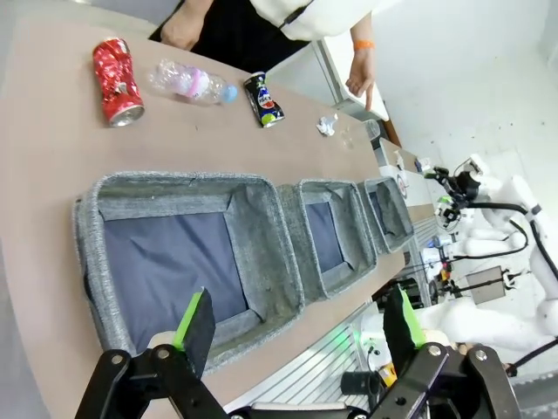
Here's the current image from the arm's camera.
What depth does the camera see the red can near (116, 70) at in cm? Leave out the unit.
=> 35.5
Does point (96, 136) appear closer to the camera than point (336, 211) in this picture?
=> Yes
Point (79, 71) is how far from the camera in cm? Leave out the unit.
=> 34.8
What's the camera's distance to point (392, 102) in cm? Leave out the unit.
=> 380.2
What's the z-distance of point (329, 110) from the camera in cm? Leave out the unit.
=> 98.3
